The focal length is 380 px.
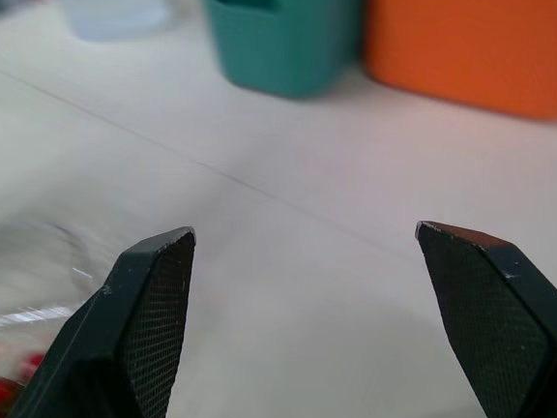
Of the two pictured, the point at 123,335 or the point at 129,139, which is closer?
the point at 123,335

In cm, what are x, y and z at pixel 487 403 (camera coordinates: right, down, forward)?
(4.0, 3.7, 7.1)

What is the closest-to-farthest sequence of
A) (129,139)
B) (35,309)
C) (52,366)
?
(52,366) < (35,309) < (129,139)

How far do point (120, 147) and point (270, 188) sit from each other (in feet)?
0.584

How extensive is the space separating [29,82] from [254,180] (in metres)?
0.387

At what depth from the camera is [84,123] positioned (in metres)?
0.440

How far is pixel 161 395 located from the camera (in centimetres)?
7.0

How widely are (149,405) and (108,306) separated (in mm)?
19

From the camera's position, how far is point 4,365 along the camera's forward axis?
0.257 m

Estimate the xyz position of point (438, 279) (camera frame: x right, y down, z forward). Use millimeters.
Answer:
(39, 17, 92)

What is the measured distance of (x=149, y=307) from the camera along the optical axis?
66 millimetres

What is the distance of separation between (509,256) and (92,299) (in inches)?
2.97

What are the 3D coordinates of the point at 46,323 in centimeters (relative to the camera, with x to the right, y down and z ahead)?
(-16.8, 8.3, 27.2)

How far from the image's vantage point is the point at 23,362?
0.256 meters

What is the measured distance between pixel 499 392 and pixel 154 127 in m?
0.419

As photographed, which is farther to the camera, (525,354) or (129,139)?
(129,139)

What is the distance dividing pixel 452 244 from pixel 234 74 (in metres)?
0.413

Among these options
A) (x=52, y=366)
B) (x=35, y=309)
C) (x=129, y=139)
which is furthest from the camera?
(x=129, y=139)

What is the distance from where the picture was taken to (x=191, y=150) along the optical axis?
1.293 ft

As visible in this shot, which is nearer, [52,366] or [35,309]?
[52,366]

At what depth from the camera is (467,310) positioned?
77mm

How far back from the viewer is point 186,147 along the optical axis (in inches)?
15.64

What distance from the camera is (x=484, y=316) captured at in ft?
0.233
